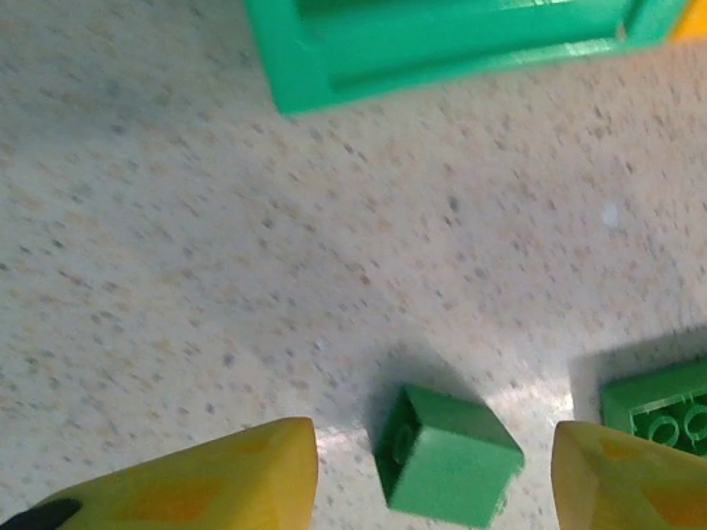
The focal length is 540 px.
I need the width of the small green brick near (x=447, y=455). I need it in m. 0.052 meters
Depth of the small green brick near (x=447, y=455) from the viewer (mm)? 175 millimeters
